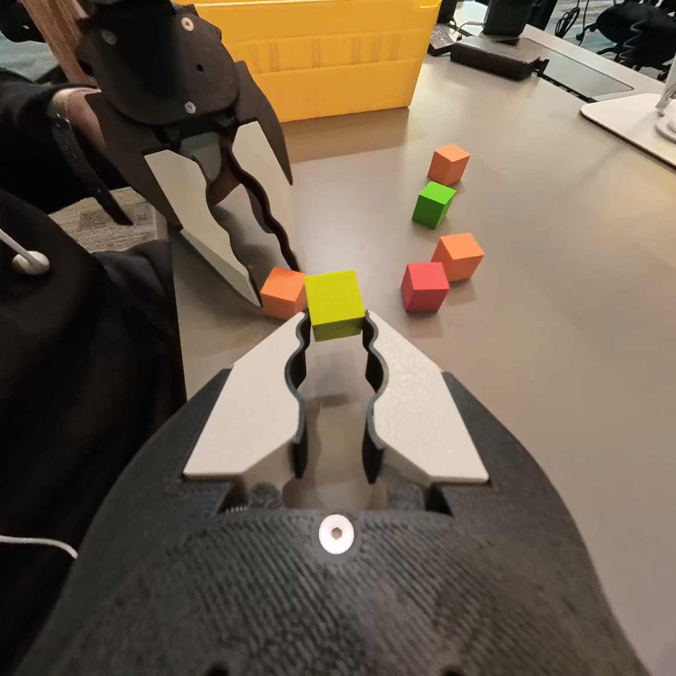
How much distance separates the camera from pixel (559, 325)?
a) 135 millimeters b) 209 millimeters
b
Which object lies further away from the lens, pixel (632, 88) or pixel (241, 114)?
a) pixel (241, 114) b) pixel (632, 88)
b
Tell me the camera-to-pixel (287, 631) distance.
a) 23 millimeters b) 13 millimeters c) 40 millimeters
c
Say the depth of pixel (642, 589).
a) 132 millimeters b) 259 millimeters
a
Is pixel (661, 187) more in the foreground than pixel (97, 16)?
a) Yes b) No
b
